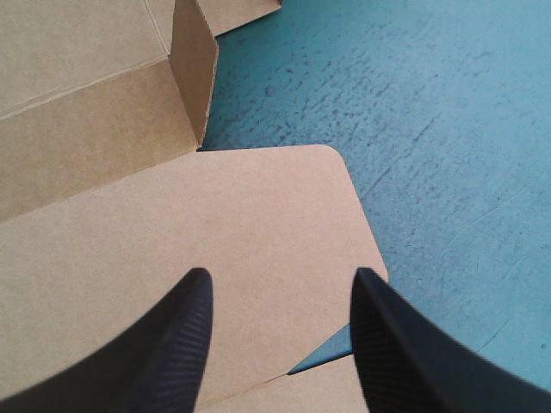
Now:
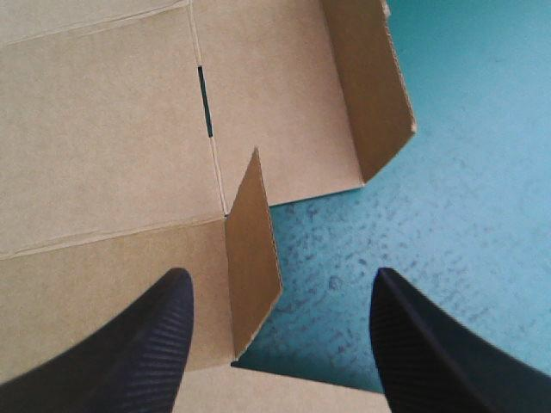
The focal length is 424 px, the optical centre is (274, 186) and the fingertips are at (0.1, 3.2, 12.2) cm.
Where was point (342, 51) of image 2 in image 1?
out of view
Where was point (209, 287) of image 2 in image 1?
[167, 107]
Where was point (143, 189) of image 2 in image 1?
[90, 48]
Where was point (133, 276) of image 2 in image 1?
[100, 113]
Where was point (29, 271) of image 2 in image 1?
[6, 130]
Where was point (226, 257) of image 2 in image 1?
[176, 84]
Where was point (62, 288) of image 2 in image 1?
[40, 135]
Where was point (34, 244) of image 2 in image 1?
[3, 111]
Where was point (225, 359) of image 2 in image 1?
[191, 148]
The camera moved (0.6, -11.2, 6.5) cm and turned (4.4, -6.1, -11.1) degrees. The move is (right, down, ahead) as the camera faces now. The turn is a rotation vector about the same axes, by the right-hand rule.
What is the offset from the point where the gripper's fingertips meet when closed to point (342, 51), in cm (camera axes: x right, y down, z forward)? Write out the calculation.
Match in image 1: out of view, so can't triangulate
Depth by eye ≈ 30.9 cm
Right of the camera = (x − centre x) × depth / focal length = (342 − 274) × 30.9 / 424 = 5.0 cm
Down from the camera = (y − centre y) × depth / focal length = (51 − 186) × 30.9 / 424 = -9.8 cm
Offset = (right, down, depth) − fingertips = (5.0, -9.8, 30.9) − (0.1, 3.2, 12.2) = (4.9, -13.0, 18.7) cm
Between the fingers? no
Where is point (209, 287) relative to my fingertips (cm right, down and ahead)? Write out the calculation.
Match in image 1: (167, 107)
Lens distortion: small
Corrected for the turn = (167, 107) rotated by (-4.4, 6.1, 11.1) degrees = (228, 127)
Disparity in y = 127 − 287 = -160 px
Pixels from centre = 127 − 186 = -59 px
Depth = (focal length × move down − pixels from centre × move ahead) / disparity = (424 × (-11.2) − (-59) × 6.5) / (-160) = (-4748.8 − (-383.5)) / (-160) = -4365.3 / (-160) = 27.3 cm
Right of the camera = (x − centre x) × depth / focal length = (209 − 274) × 27.3 / 424 = -4.2 cm
Down from the camera = (y − centre y) × depth / focal length = (287 − 186) × 27.3 / 424 = 6.5 cm
Offset = (right, down, depth) − fingertips = (-4.2, 6.5, 27.3) − (0.1, 3.2, 12.2) = (-4.3, 3.3, 15.1) cm
Between the fingers? no
